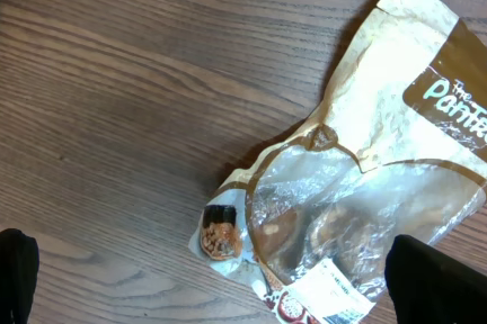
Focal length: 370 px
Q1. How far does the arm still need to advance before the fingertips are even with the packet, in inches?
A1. ~4.5 inches.

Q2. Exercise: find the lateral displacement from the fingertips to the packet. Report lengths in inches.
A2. 5.1 inches right.

